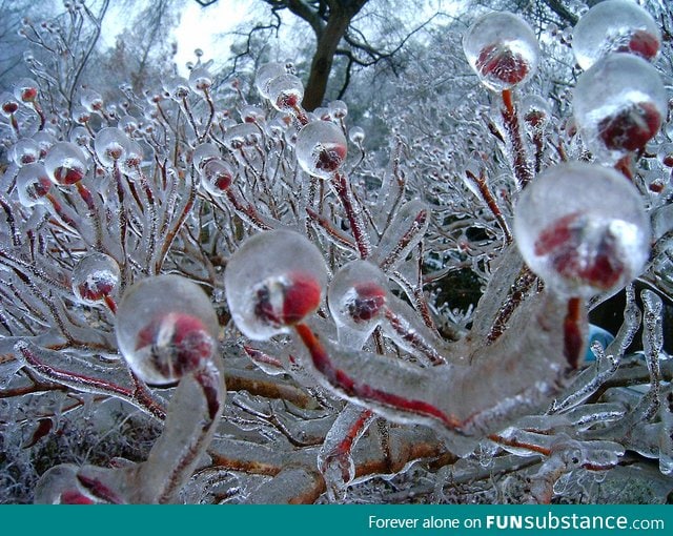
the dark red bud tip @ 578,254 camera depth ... 4.8 inches
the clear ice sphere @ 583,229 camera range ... 4.8 inches
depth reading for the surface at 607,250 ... 4.8 inches
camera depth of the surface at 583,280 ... 4.9 inches
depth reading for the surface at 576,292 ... 5.0 inches
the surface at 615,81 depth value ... 5.7 inches
